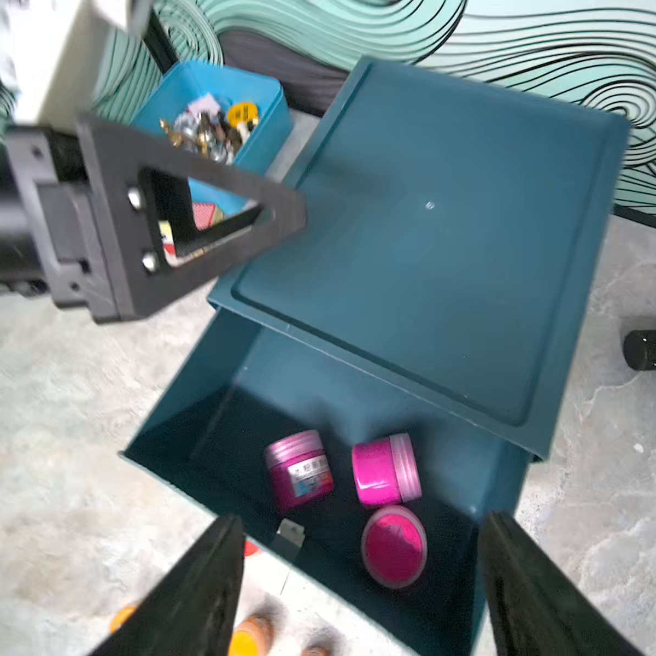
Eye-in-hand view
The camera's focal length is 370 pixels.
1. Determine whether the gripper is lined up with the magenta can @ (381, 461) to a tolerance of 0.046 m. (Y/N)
N
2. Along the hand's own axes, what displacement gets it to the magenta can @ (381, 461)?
0.014 m to the right / 0.072 m down / 0.094 m forward
